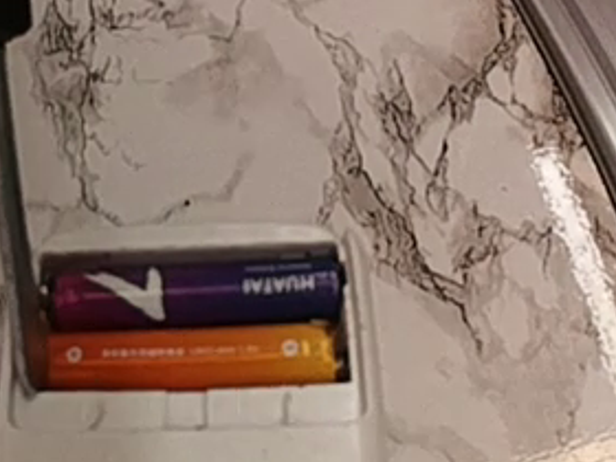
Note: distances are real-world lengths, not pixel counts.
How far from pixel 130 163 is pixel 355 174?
0.098 metres

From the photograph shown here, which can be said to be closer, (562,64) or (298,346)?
(298,346)

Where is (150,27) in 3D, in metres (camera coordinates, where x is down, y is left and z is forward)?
(-0.098, 0.074, 0.342)

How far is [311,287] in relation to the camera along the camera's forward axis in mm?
108

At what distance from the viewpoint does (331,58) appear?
1.035ft

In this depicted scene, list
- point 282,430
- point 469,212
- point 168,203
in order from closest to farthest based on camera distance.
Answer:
1. point 282,430
2. point 469,212
3. point 168,203

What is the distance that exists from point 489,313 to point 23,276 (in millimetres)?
195

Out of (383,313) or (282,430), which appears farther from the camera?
(383,313)

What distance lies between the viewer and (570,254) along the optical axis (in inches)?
10.32

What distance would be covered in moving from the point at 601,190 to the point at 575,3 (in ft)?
0.293

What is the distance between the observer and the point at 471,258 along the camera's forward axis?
269 millimetres

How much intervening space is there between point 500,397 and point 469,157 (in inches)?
3.64

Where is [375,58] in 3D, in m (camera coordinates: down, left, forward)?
(-0.073, -0.030, 0.311)

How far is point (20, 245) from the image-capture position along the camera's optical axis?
9.4 centimetres

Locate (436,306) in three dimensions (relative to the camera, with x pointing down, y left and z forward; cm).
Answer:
(2.7, -4.6, 26.4)

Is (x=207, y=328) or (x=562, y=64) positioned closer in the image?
(x=207, y=328)

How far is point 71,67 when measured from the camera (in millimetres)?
343

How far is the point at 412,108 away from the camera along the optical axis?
29.8 cm

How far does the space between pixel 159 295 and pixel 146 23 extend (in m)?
0.269

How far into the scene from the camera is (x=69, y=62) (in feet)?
1.132

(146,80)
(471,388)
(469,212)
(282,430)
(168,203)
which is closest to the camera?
(282,430)

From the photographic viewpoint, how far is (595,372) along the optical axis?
244mm

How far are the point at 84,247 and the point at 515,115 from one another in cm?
21.8
